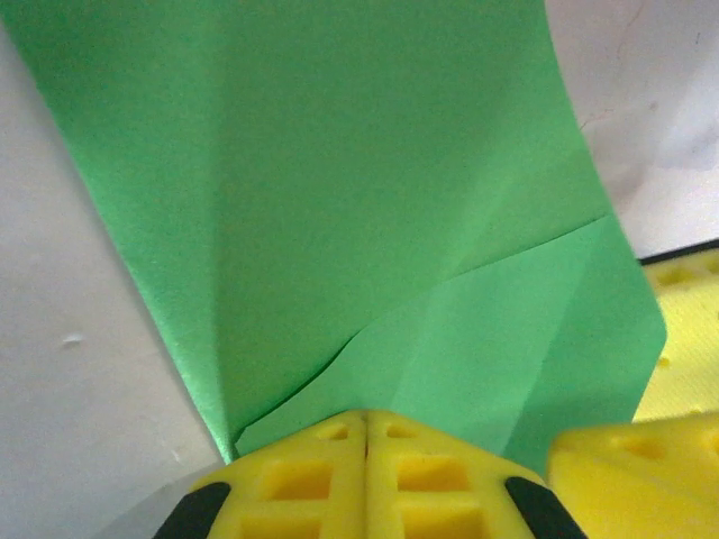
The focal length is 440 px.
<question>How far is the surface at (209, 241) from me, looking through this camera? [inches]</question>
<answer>2.6 in</answer>
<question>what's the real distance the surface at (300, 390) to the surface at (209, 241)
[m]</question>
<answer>0.032 m</answer>
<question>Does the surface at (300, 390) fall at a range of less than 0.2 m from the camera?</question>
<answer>Yes</answer>
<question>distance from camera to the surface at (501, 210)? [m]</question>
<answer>0.106 m</answer>
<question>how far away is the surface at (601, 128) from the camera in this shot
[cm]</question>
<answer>12.7 cm</answer>
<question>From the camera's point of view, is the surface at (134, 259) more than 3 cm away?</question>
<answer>Yes</answer>
